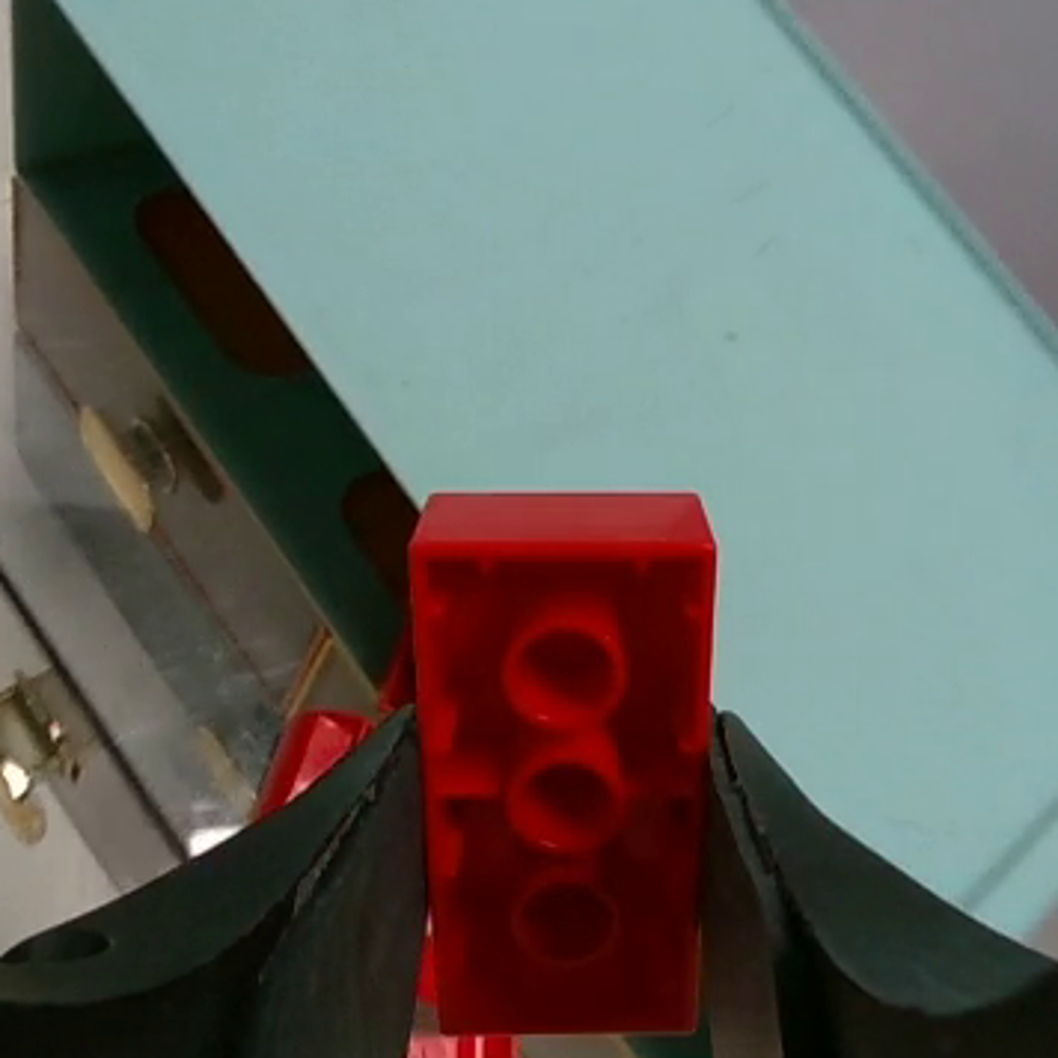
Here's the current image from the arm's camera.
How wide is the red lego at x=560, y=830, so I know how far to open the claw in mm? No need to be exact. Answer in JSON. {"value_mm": 32}
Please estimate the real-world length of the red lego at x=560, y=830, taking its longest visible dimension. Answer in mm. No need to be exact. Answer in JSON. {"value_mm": 63}
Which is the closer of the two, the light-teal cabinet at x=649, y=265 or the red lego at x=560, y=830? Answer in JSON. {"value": "red lego"}
